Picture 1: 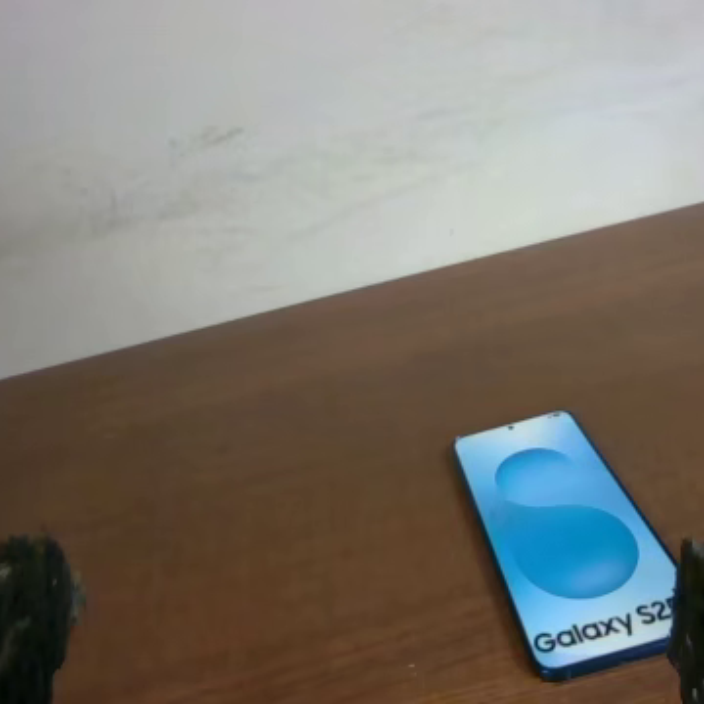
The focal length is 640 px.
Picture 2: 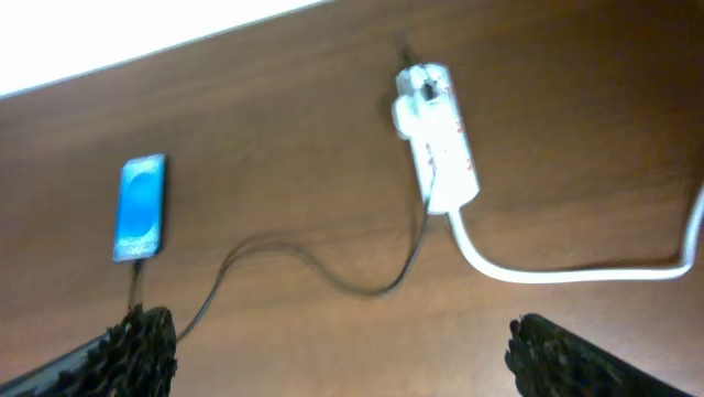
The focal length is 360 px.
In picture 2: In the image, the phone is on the left.
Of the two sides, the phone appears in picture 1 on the right.
